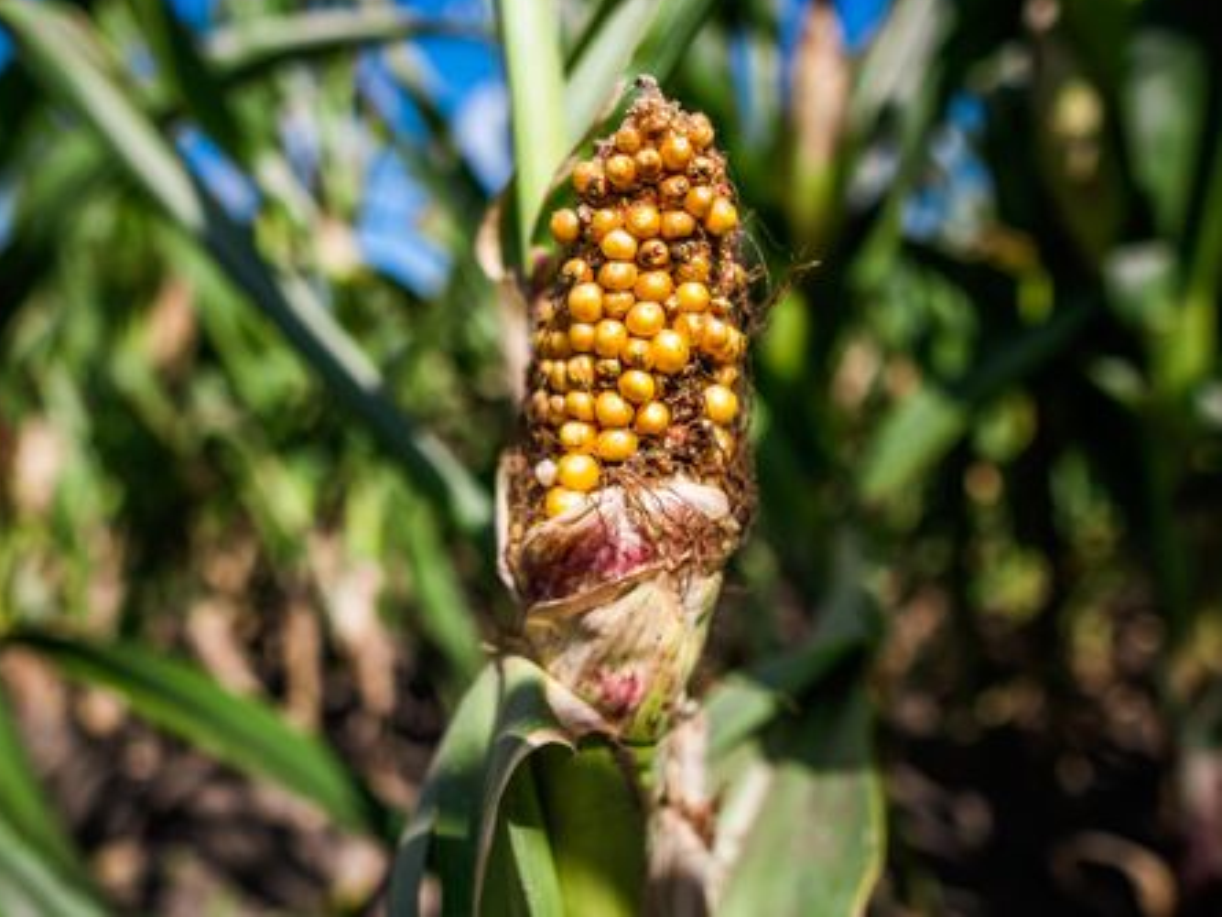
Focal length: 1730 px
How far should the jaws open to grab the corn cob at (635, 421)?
4.8 centimeters
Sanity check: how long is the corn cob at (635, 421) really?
14.2 centimeters
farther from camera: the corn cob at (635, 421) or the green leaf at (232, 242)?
The green leaf
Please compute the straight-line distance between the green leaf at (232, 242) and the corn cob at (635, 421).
21.3 centimeters
